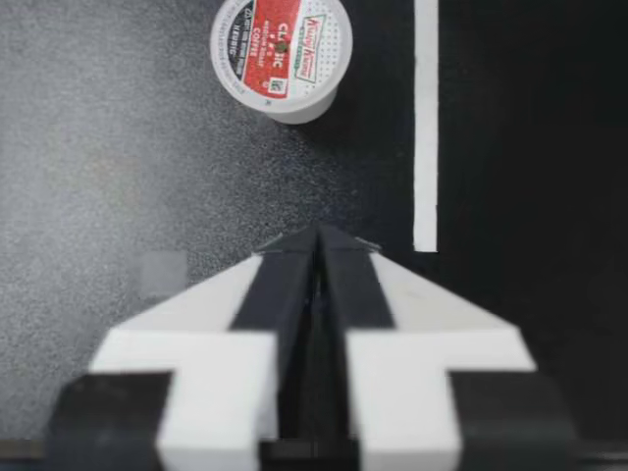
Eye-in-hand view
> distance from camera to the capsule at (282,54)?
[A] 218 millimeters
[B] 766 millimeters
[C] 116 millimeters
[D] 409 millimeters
[A]
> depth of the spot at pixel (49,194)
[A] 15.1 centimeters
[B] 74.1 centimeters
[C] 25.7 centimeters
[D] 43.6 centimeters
[C]
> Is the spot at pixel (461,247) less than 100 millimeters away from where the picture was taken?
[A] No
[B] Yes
[A]
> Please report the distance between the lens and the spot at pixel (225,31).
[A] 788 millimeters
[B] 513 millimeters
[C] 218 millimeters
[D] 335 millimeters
[C]
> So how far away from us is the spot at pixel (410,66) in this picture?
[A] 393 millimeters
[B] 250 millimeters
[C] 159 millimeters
[B]
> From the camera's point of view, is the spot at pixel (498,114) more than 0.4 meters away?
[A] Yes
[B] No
[B]
